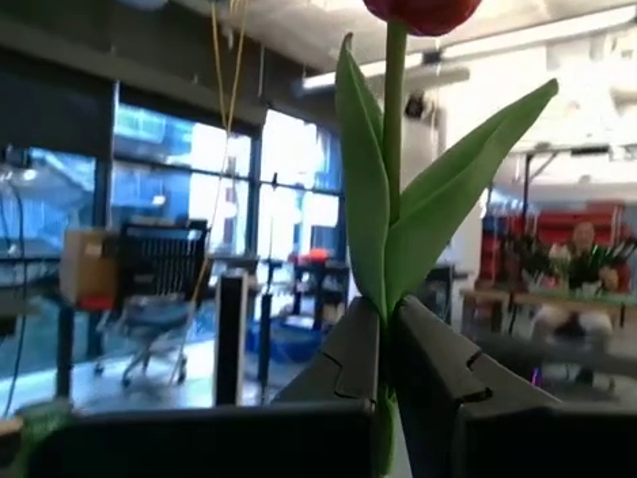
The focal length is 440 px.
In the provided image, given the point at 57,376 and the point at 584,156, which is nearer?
the point at 57,376

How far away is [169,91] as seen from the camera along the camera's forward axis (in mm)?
3521

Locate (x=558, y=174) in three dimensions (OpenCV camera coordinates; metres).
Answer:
(1.977, -0.531, 3.467)

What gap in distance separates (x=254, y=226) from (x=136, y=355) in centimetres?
145.2

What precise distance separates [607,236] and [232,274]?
2442 mm

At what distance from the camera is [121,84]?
3300mm

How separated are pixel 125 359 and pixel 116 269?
1.457 m

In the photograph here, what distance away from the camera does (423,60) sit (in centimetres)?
362.1

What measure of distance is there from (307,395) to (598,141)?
13.379ft

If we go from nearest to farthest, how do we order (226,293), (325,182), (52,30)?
(226,293), (52,30), (325,182)

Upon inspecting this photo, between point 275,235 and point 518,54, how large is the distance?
264.4cm

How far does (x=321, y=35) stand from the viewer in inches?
149.80

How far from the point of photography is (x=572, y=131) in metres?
3.511

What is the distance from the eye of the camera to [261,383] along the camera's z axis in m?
3.243

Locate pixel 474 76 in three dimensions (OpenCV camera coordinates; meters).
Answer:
(1.320, -1.369, 3.620)

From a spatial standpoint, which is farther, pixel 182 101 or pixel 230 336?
pixel 182 101

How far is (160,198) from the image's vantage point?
3.603 meters

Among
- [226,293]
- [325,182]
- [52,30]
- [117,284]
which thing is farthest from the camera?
[325,182]

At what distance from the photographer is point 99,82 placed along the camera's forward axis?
10.433 feet

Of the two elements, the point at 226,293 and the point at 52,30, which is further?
the point at 52,30

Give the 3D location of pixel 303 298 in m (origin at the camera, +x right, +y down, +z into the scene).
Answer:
(-0.131, 0.560, 4.202)

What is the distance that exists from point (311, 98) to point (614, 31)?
2690mm

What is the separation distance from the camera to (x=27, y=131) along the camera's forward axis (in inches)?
113.50
